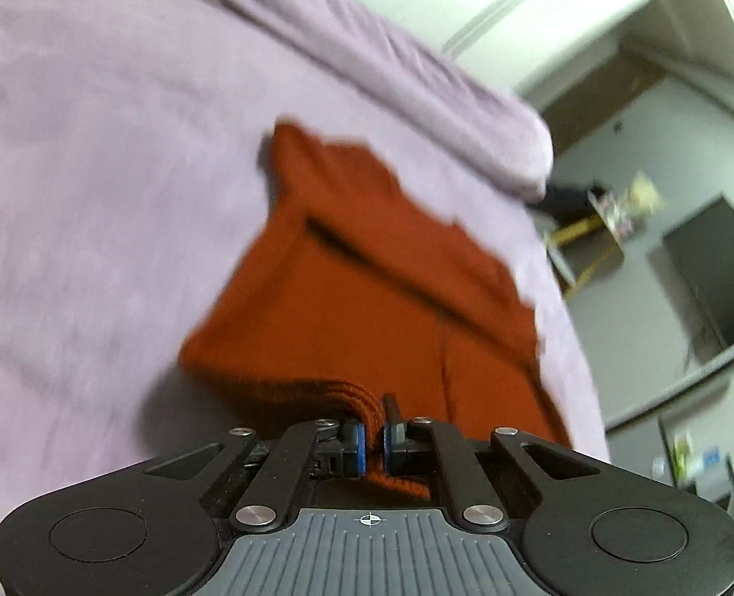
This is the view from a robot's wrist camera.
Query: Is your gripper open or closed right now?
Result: Closed on some fabric
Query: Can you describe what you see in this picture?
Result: My gripper is pinching the edge of a rust-red piece of fabric that lies on a pale lavender, bed-like surface, with a blurry room in the background.
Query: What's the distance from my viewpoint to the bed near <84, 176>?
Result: 21.7 centimeters.
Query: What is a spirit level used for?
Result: It is used to check whether a surface is perfectly horizontal or vertical.
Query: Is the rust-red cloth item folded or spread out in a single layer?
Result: Folded
